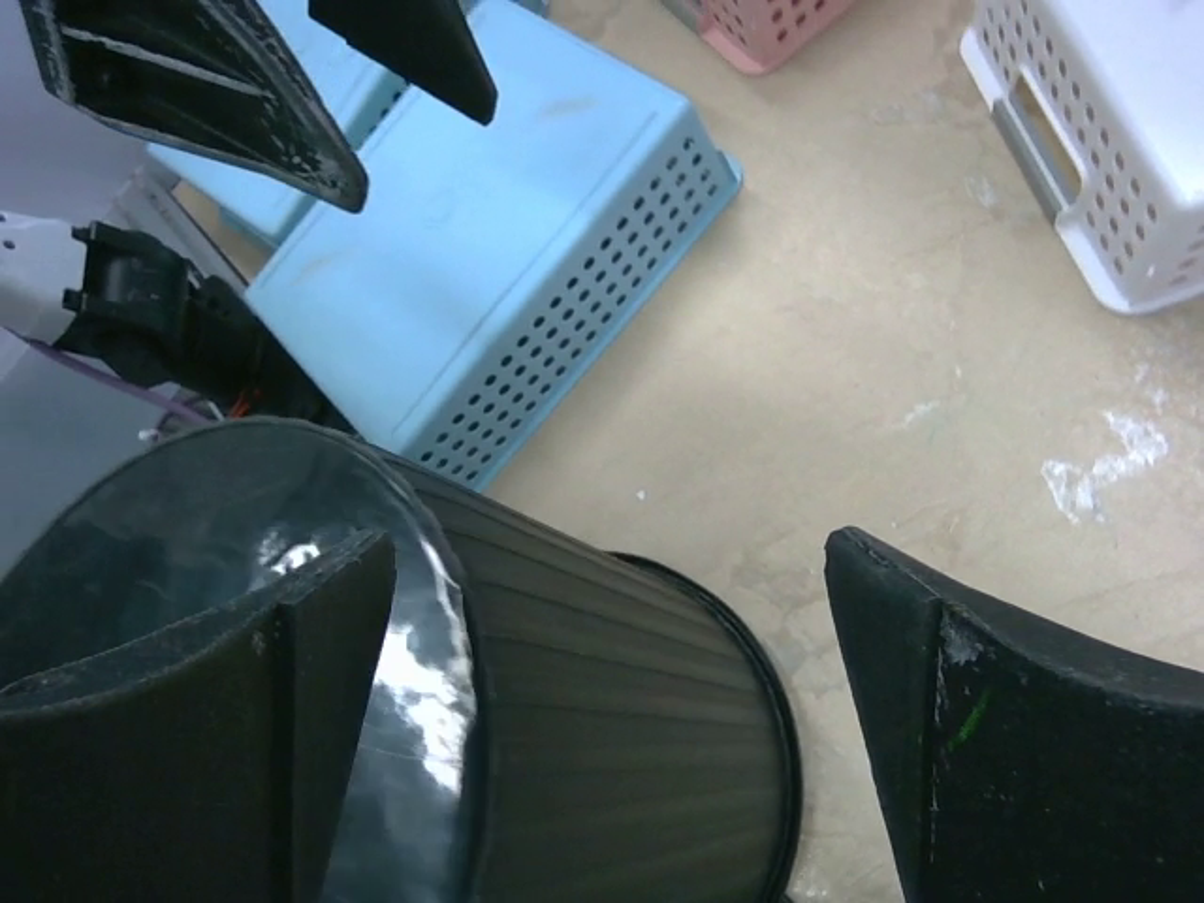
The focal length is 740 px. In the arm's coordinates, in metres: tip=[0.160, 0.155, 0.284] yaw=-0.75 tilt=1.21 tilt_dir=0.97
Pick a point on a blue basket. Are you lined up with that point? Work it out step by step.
Blue basket: at (444, 311)
Going straight down, the gripper lands at: (808, 627)
Error right in the image ≈ -0.180 m
Error up in the image ≈ 0.180 m
Image right, in the arm's axes = (cos(yaw), sin(yaw)) = (cos(-0.75), sin(-0.75)) = (0.732, -0.682)
Image up, in the arm's axes = (-sin(yaw), cos(yaw)) = (0.682, 0.732)
Move = error right · image right + error up · image up = -0.180 · (0.732, -0.682) + 0.180 · (0.682, 0.732) = (-0.009, 0.255) m
New position = tip + move = (0.160, 0.155) + (-0.009, 0.255) = (0.151, 0.410) m
Length of the move = √((-0.009)² + 0.255²) = 0.255 m
Lined up (within 0.02 m)? 0.255 ≥ 0.02, so no
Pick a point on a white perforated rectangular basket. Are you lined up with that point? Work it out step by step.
White perforated rectangular basket: at (1110, 70)
Going straight down, the gripper lands at: (808, 627)
Error right in the image ≈ 0.163 m
Error up in the image ≈ 0.228 m
Image right, in the arm's axes = (cos(yaw), sin(yaw)) = (cos(-0.75), sin(-0.75)) = (0.732, -0.682)
Image up, in the arm's axes = (-sin(yaw), cos(yaw)) = (0.682, 0.732)
Move = error right · image right + error up · image up = 0.163 · (0.732, -0.682) + 0.228 · (0.682, 0.732) = (0.275, 0.056) m
New position = tip + move = (0.160, 0.155) + (0.275, 0.056) = (0.435, 0.211) m
Length of the move = √(0.275² + 0.056²) = 0.281 m
Lined up (within 0.02 m)? 0.281 ≥ 0.02, so no
